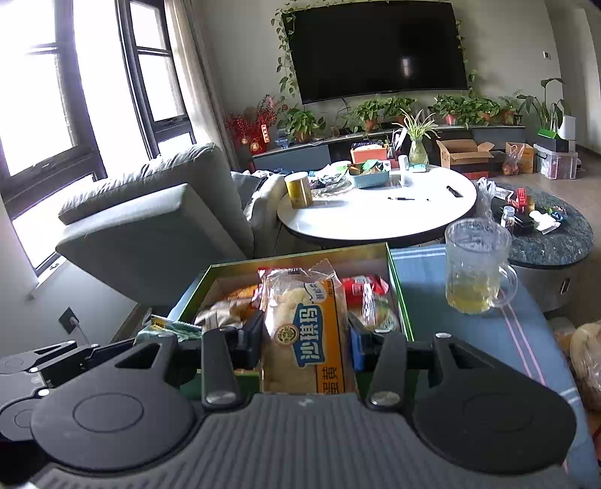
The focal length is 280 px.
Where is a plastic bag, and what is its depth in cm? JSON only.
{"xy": [305, 357], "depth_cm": 11.2}
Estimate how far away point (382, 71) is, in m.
2.001
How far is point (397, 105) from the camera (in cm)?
204.4
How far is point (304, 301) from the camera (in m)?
0.128
